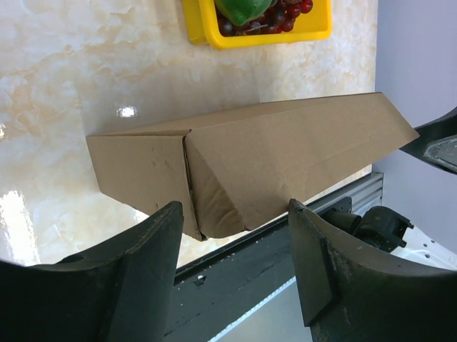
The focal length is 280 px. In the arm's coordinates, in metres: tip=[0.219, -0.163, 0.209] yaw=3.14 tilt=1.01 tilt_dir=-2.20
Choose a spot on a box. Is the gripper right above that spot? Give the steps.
Box: pixel (233, 164)
Spot straight below the gripper: (233, 207)
Error right in the image ≈ 0.003 m
Error up in the image ≈ 0.023 m
Image right, in the arm's axes = (cos(yaw), sin(yaw)) = (cos(3.14), sin(3.14)) = (-1.000, 0.002)
Image up, in the arm's axes = (-sin(yaw), cos(yaw)) = (-0.002, -1.000)
Move = error right × image right + error up × image up = 0.003 × (-1.000, 0.002) + 0.023 × (-0.002, -1.000) = (-0.003, -0.023) m
Target = tip + move = (0.219, -0.163) + (-0.003, -0.023) = (0.216, -0.186) m
Distance to move = √((-0.003)² + (-0.023)²) = 0.023 m
Lined up (within 0.02 m)? 0.023 ≥ 0.02, so no
